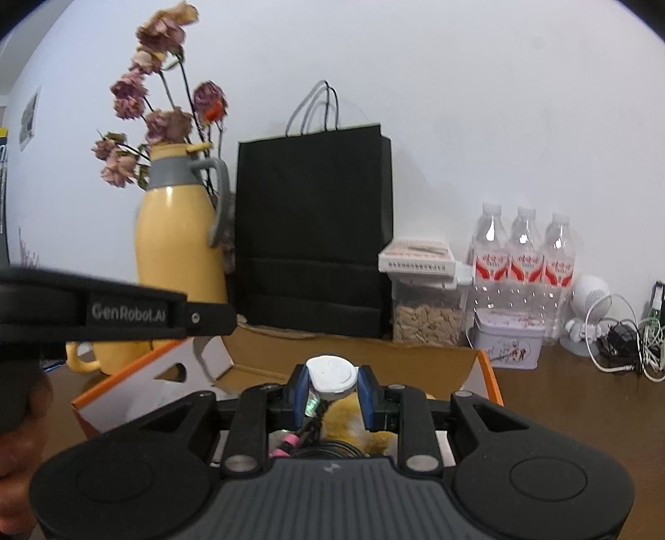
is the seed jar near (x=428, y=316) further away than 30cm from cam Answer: Yes
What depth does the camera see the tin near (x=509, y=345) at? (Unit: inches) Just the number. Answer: 14.7
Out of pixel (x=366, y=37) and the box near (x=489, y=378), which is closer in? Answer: box near (x=489, y=378)
